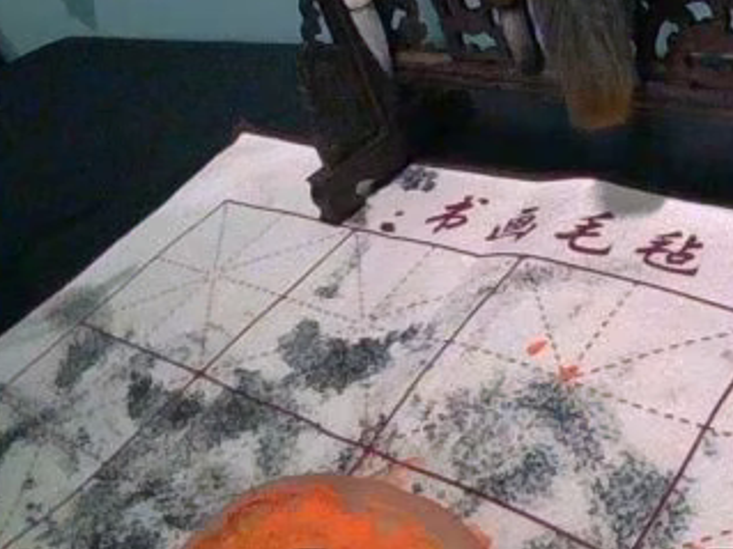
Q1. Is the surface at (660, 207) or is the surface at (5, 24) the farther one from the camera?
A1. the surface at (5, 24)

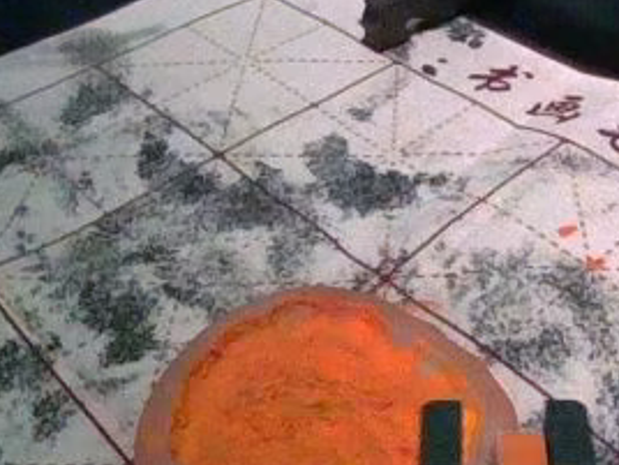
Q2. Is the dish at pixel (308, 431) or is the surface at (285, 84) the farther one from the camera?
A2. the surface at (285, 84)

